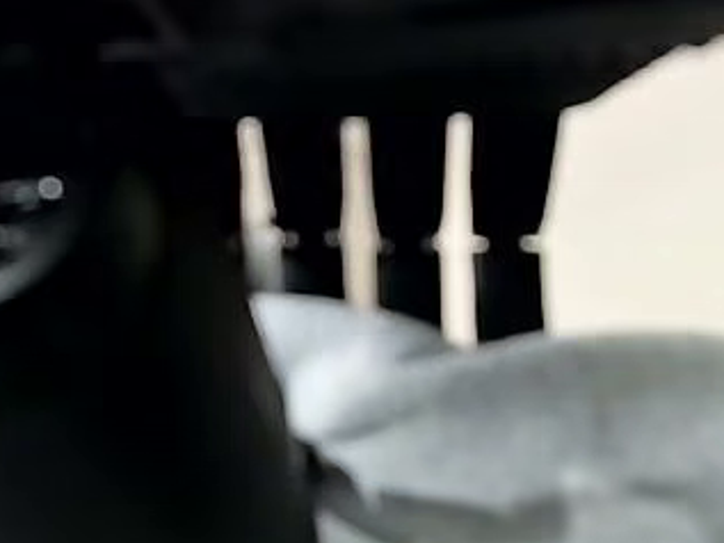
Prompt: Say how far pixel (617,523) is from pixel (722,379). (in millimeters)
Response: Just about 30 mm.

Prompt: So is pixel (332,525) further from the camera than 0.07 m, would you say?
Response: Yes

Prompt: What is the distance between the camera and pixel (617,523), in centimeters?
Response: About 10.9 cm from the camera.

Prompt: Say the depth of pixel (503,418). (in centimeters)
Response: It's roughly 11.2 cm from the lens.

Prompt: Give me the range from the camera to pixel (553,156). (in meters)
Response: 0.126 m, roughly.

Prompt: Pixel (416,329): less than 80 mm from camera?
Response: No

